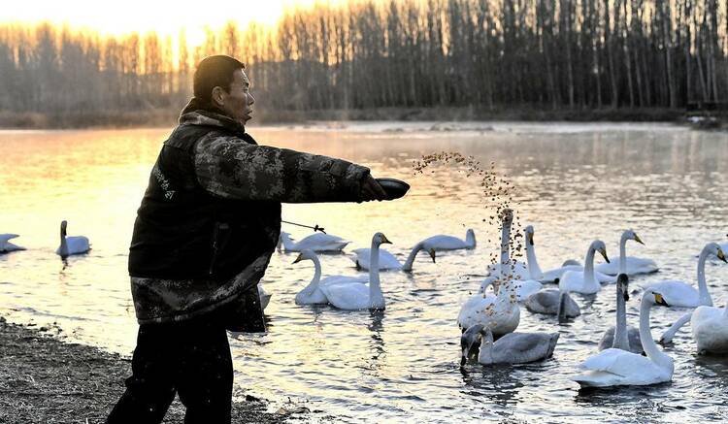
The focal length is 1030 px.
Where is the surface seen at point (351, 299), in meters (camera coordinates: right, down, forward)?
(-0.11, 0.80, 9.49)

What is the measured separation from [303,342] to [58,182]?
16.3m

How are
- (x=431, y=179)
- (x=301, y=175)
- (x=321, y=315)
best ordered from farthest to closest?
(x=431, y=179), (x=321, y=315), (x=301, y=175)

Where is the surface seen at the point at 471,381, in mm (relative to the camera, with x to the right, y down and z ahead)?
(728, 1153, 6996)

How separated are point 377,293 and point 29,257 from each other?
17.3ft

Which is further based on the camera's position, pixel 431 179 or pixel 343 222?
pixel 431 179

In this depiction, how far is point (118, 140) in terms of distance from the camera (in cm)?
4638

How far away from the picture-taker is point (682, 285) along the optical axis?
31.1 ft

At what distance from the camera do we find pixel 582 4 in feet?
232

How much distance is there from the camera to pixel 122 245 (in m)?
13.6

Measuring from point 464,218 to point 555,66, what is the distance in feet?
173

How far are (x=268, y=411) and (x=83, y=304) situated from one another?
4152 mm

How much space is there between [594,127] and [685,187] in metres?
31.0

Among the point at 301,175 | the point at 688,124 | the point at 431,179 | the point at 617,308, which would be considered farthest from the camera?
the point at 688,124

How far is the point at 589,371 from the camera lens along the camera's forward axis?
6.77 meters

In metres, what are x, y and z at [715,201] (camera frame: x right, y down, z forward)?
(6.03, -0.18, 17.66)

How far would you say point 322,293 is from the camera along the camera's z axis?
9734mm

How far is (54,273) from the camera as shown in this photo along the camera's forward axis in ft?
37.9

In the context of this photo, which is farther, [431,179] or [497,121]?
[497,121]

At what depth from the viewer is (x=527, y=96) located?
67.4 metres

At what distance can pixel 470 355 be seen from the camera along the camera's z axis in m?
7.48

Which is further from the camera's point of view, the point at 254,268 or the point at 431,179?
the point at 431,179

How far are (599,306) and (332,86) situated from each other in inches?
2788
